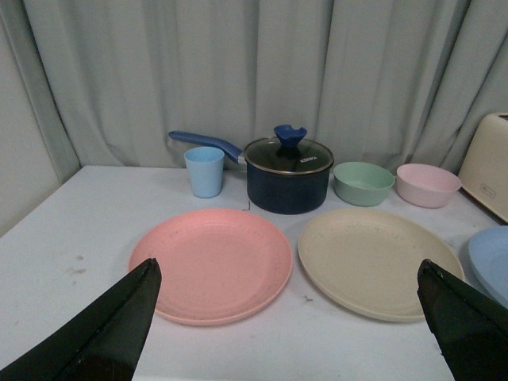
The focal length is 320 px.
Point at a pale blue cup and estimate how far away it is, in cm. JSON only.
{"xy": [203, 160], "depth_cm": 63.5}
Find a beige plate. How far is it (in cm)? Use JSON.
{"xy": [362, 255], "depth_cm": 48.0}
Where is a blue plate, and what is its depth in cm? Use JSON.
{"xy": [489, 242], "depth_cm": 49.9}
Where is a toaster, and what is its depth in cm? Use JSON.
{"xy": [484, 170], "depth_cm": 60.4}
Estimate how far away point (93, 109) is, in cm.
63.8
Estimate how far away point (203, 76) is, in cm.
59.2
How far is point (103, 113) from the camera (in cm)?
65.0
